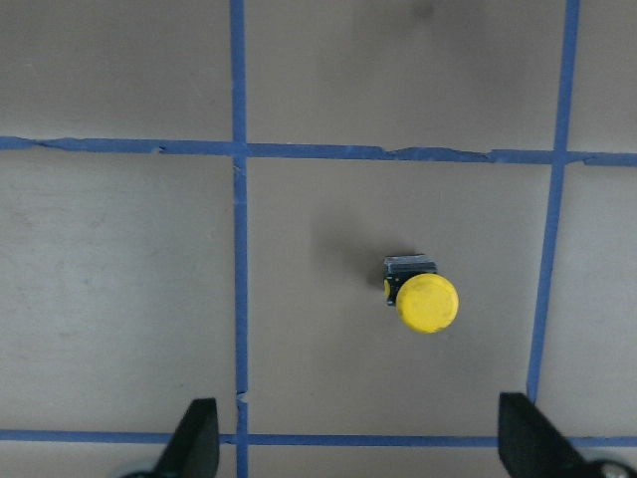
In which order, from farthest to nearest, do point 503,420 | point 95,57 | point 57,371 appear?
point 57,371 → point 95,57 → point 503,420

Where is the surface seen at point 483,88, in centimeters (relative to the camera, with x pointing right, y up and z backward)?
(11.8, 11.0, -33.6)

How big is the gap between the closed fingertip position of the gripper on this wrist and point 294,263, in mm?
206

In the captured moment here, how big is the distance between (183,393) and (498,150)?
0.313 meters

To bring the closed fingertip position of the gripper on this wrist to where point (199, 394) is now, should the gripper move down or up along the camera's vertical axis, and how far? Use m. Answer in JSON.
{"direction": "down", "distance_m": 0.070}

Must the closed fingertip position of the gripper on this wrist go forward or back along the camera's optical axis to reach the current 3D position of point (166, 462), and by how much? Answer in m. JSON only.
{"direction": "back", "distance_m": 0.049}

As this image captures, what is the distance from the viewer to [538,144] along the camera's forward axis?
34.5 cm

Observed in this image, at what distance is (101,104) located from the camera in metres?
0.334

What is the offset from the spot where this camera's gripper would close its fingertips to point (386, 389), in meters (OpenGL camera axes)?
(0.043, -0.067, -0.221)

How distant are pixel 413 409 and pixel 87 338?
0.272 metres

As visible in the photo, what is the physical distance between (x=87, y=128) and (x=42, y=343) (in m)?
0.175

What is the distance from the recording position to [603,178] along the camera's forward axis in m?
0.350

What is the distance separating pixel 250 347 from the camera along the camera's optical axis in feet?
1.222

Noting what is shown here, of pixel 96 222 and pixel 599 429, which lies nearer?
pixel 96 222

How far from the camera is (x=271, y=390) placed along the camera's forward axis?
1.248 feet

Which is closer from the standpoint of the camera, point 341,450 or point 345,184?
point 345,184

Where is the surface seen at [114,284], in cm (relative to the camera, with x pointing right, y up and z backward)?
(-16.0, -3.5, -36.1)

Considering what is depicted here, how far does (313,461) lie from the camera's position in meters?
0.393

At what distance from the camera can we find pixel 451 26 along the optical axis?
328 mm

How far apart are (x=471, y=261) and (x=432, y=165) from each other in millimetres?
81

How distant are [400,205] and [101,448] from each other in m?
0.320

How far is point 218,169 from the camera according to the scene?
345 mm

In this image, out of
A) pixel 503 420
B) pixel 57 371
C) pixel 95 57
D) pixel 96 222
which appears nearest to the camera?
pixel 503 420

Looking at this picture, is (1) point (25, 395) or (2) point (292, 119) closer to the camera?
(2) point (292, 119)

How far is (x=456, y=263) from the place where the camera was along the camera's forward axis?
0.362 m

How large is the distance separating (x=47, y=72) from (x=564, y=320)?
435mm

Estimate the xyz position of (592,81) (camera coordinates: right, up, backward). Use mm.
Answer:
(199, 115, -336)
